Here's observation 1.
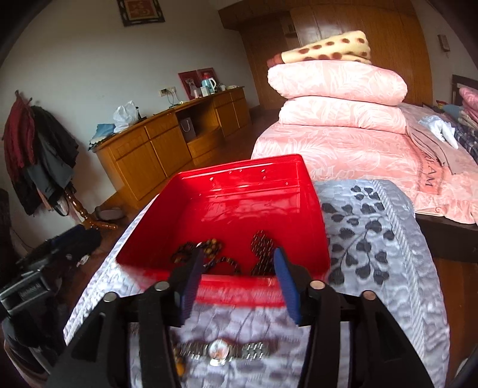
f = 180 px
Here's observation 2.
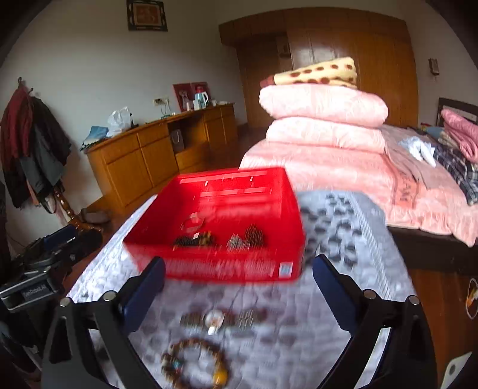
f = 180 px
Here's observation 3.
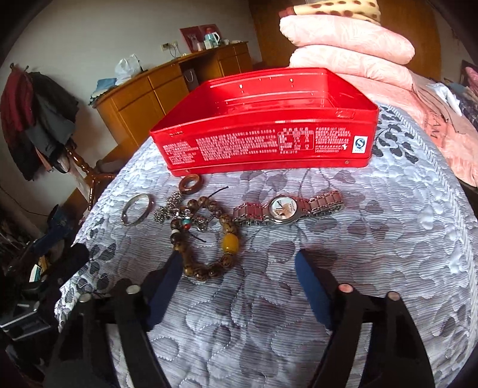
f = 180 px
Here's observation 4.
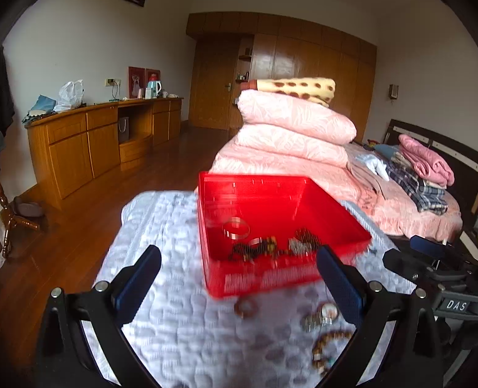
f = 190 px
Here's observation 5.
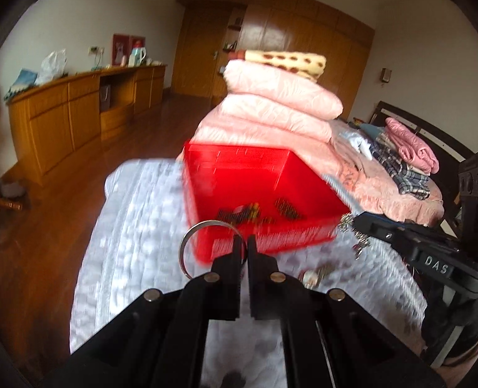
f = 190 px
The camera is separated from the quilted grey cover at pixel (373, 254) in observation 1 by 185 mm.
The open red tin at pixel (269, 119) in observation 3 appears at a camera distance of 150 mm.
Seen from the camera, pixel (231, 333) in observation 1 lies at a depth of 163 mm.
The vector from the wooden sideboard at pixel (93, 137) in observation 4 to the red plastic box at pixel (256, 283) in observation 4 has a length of 1626 mm.
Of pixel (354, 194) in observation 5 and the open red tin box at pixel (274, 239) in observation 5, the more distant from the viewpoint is pixel (354, 194) in observation 5.
